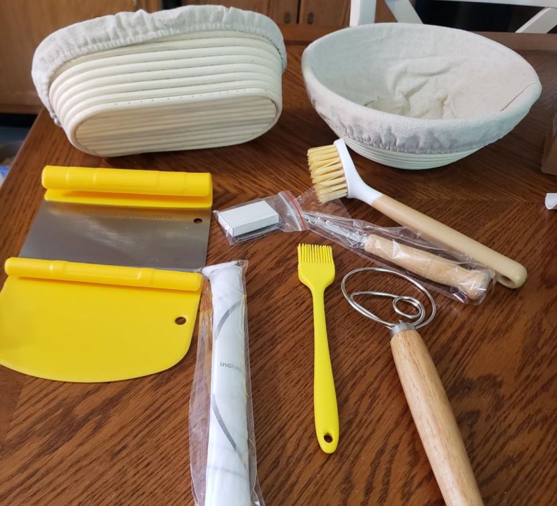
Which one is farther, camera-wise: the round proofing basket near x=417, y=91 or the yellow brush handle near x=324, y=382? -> the round proofing basket
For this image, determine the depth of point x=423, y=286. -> 646 mm
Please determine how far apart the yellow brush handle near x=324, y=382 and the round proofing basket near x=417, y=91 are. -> 386 mm
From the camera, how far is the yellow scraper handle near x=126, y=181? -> 699 mm
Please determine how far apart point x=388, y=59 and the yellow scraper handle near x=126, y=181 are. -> 319 mm
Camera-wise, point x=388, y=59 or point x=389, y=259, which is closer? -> point x=389, y=259
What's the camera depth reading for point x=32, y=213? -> 694 mm
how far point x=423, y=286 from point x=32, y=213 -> 349 mm
